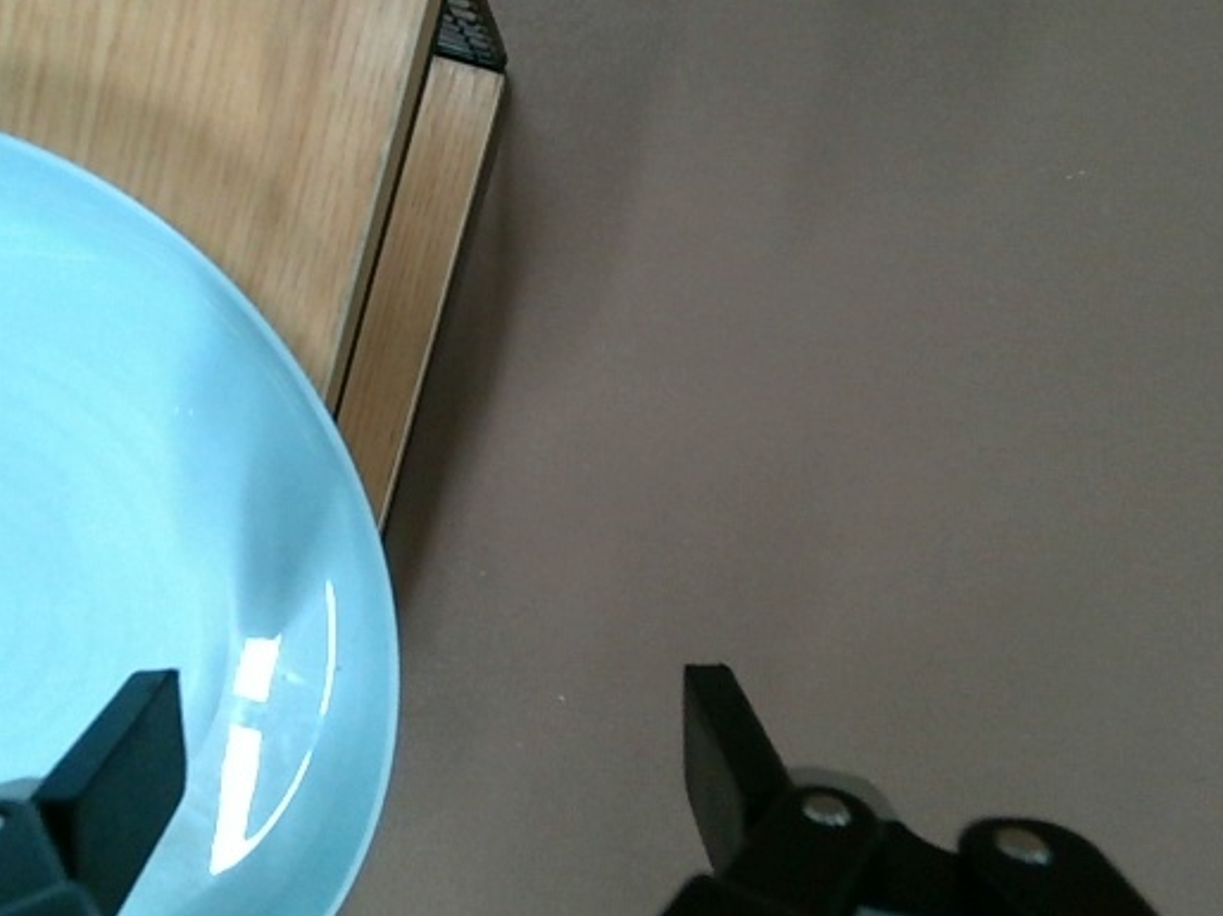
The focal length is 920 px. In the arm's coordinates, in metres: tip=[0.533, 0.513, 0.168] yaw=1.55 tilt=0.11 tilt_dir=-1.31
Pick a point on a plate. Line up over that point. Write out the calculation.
Plate: pixel (36, 467)
Spot straight below the gripper: (509, 454)
Offset right in the picture ~ -0.074 m
Offset up in the picture ~ 0.038 m
Picture right, in the arm's axes = (cos(yaw), sin(yaw)) = (cos(1.55), sin(1.55)) = (0.021, 1.000)
Picture up, in the arm's axes = (-sin(yaw), cos(yaw)) = (-1.000, 0.021)
Move = offset right * picture right + offset up * picture up = -0.074 * (0.021, 1.000) + 0.038 * (-1.000, 0.021) = (-0.040, -0.073) m
New position = tip + move = (0.533, 0.513) + (-0.040, -0.073) = (0.493, 0.440) m
Distance to move = sqrt((-0.040)**2 + (-0.073)**2) = 0.083 m
Lined up already (within 0.02 m)? 0.083 >= 0.02, so no
